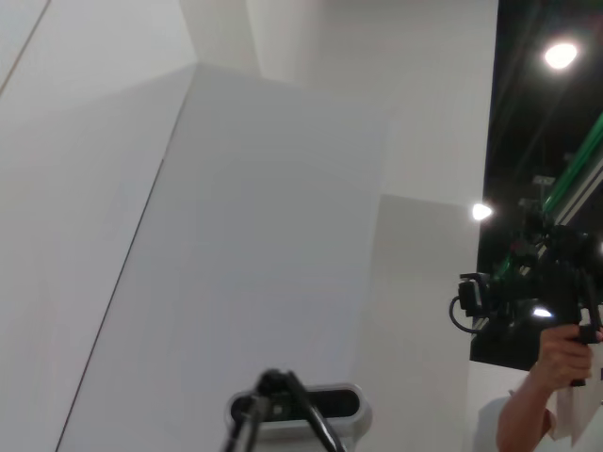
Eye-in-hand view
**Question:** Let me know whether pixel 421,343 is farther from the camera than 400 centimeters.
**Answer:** no

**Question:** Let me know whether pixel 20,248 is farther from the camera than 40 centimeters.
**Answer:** yes

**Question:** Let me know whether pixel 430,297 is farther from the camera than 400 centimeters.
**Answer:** no

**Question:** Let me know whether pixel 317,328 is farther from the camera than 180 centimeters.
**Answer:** no

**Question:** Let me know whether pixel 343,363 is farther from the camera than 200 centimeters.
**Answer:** no

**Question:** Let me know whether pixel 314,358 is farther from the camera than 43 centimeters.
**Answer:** yes

